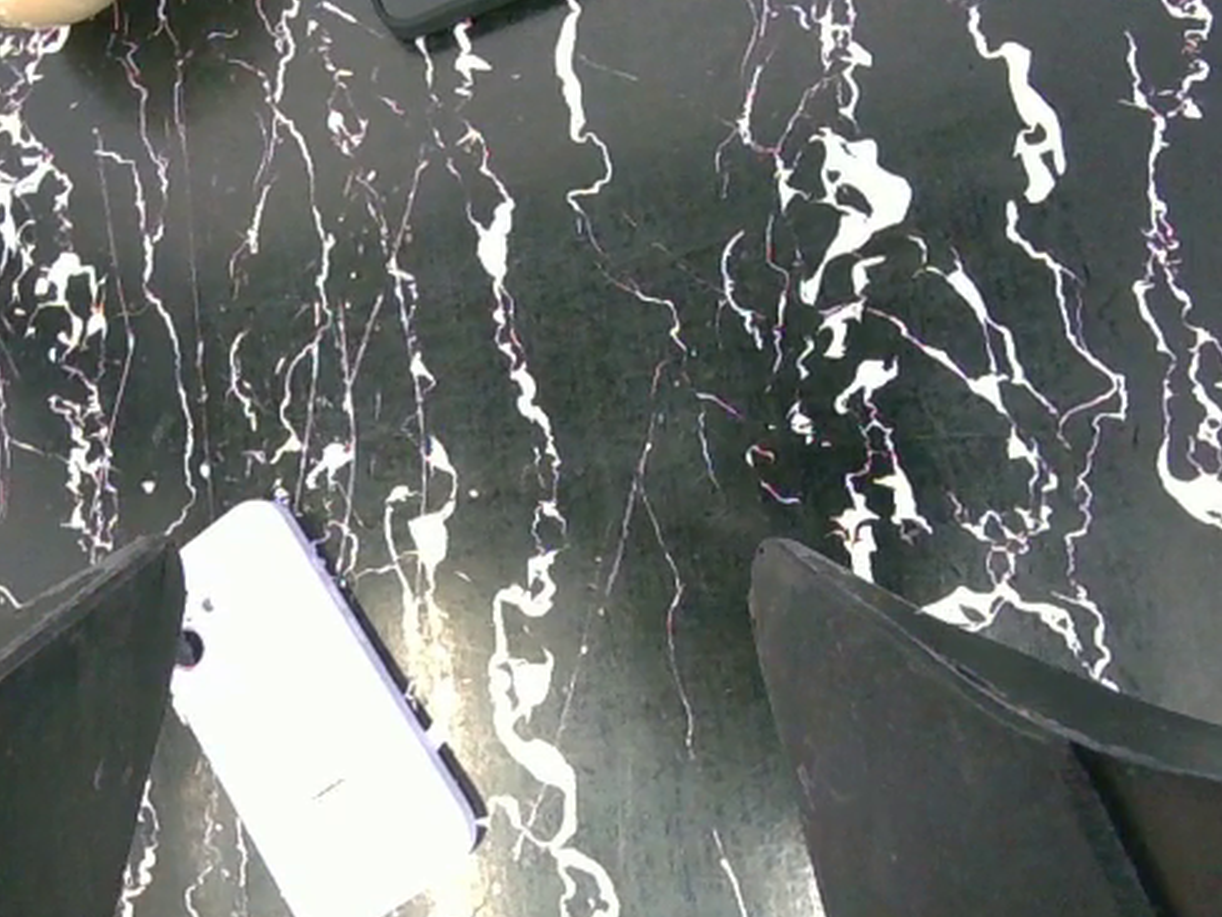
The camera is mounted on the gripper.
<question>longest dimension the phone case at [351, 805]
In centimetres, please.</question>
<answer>15.0 cm</answer>
